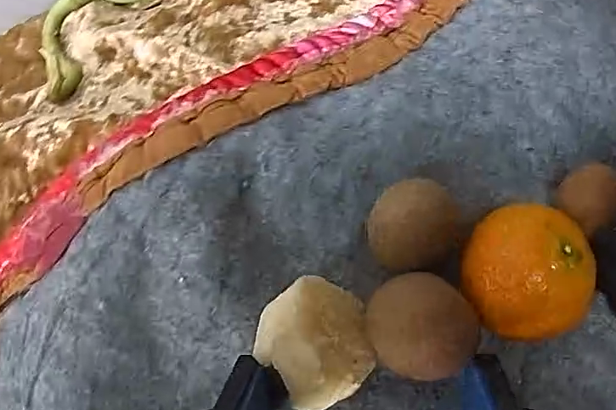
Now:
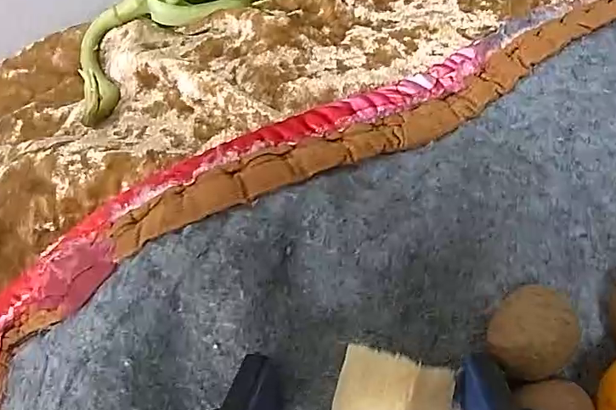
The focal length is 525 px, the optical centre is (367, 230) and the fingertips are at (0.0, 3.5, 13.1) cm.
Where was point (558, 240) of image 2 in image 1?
[505, 154]
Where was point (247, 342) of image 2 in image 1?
[211, 270]
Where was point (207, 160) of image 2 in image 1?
[164, 113]
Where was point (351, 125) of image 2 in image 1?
[298, 67]
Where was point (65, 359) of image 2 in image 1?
[44, 311]
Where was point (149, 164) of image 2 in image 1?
[111, 125]
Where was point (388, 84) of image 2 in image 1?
[332, 27]
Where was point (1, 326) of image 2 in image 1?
out of view
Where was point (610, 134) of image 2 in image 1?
[548, 53]
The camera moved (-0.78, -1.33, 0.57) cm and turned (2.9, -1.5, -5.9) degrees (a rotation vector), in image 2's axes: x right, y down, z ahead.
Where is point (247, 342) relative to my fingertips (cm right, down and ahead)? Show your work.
In image 1: (211, 270)
Lens distortion: small
With the camera's turn undone = (211, 270) rotated by (-2.9, 1.5, 5.9) degrees = (221, 281)
Shift in y = 281 − 342 = -61 px
Pixels from centre = 281 − 230 = 51 px
Depth = (focal length × move down − pixels from centre × move ahead) / shift = (525 × (-1.33) − 51 × 0.57) / (-61) = (-698.25 − 29.07) / (-61) = -727.32 / (-61) = 11.9 cm
Right of the camera = (x − centre x) × depth / focal length = (247 − 367) × 11.9 / 525 = -2.7 cm
Down from the camera = (y − centre y) × depth / focal length = (342 − 230) × 11.9 / 525 = 2.5 cm
From the fingertips = (right, down, depth) − fingertips = (-2.7, 2.5, 11.9) − (0.0, 3.5, 13.1) = (-2.7, -1.0, -1.2) cm
Would the fingertips close on that exact spot? maybe
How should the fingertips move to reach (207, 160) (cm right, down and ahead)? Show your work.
In image 1: (164, 113)
Lens distortion: too large to triangulate
Depth ≈ 14.0 cm
Right of the camera = (x − centre x) × depth / focal length = (207 − 367) × 14.0 / 525 = -4.3 cm
Down from the camera = (y − centre y) × depth / focal length = (160 − 230) × 14.0 / 525 = -1.9 cm
From the fingertips = (right, down, depth) − fingertips = (-4.3, -1.9, 14.0) − (0.0, 3.5, 13.1) = (-4.3, -5.4, 0.9) cm
Would the fingertips close on that exact spot? no
